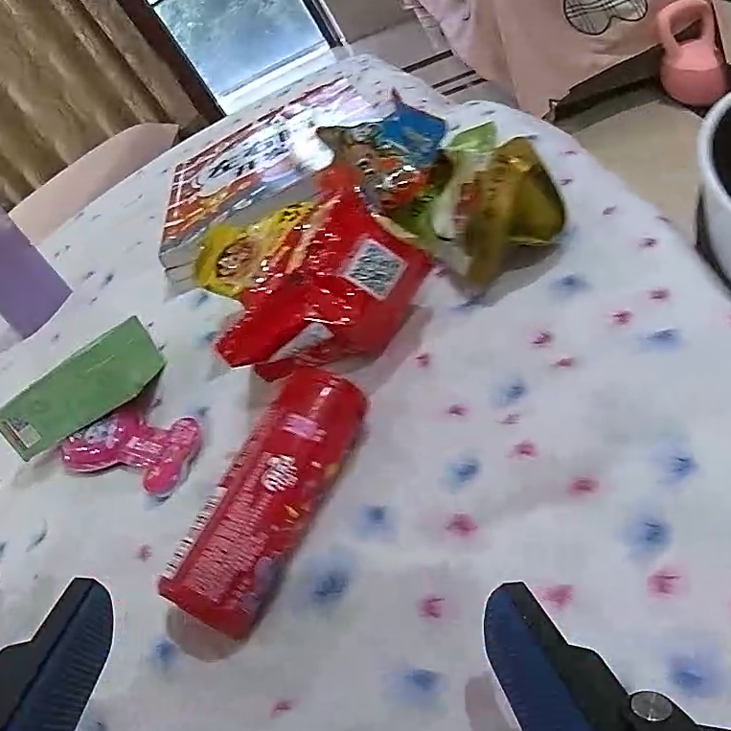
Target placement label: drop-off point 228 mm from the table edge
Q: the red snack tube at column 267, row 491 broader than 20 millimetres
A: Yes.
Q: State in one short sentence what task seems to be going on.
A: A gripper seems to be about to pick up items from a table.
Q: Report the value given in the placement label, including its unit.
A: The label gives 228 mm.
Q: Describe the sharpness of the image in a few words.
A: Slightly soft and blurry
Q: Which is at less depth: the red snack bag at column 330, row 295 or the green carton at column 80, row 391?
A: The red snack bag.
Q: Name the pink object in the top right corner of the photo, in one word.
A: Kettlebell
